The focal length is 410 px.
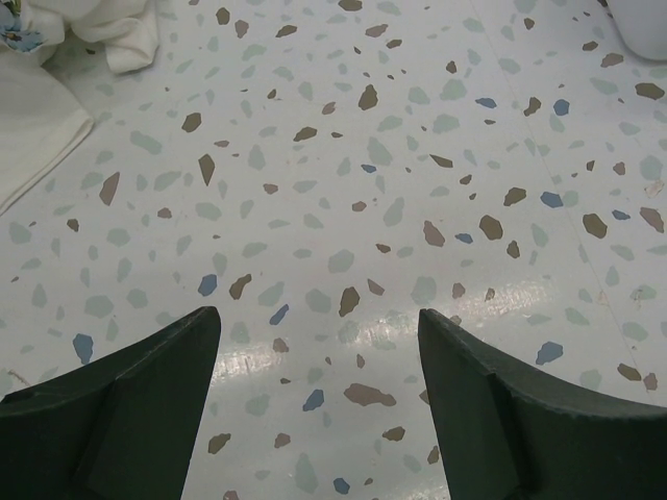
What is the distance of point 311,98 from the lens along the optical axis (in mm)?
321

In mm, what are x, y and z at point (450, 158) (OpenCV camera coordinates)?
(81, -69, 298)

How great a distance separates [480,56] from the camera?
0.33 metres

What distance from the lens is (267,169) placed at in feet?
0.99

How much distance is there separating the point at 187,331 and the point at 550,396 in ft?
0.30

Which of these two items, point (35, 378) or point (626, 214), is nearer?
point (35, 378)

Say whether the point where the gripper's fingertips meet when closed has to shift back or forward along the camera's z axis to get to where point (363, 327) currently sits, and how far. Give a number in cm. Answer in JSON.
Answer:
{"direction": "forward", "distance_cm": 11.2}

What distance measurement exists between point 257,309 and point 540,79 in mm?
280

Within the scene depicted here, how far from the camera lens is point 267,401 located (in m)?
0.25

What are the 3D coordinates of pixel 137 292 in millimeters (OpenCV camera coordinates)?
(-138, 26, 274)

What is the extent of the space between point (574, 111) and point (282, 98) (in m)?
0.23

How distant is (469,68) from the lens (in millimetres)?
325

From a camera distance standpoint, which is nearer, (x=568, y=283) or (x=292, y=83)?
(x=568, y=283)

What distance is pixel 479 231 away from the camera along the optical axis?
0.28m

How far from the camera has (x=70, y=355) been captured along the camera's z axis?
0.26m

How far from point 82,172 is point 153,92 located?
0.09 m

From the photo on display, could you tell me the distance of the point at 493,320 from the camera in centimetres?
25.8

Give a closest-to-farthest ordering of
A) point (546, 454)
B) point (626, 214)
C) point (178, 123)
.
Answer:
point (546, 454) < point (626, 214) < point (178, 123)

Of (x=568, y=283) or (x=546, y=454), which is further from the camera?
(x=568, y=283)

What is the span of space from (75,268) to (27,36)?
156 millimetres

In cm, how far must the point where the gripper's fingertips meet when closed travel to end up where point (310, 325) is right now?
11.6

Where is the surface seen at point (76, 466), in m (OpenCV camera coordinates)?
(-0.044, 0.035, 0.067)

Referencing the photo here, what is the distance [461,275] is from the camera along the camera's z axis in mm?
269

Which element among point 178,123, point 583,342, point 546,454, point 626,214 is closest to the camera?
point 546,454

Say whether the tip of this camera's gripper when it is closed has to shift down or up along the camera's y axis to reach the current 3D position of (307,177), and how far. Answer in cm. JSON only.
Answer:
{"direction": "up", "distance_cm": 8.0}

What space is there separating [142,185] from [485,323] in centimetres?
26.1

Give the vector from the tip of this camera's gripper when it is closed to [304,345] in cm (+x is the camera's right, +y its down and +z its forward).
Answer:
(-1.4, 3.4, 11.0)
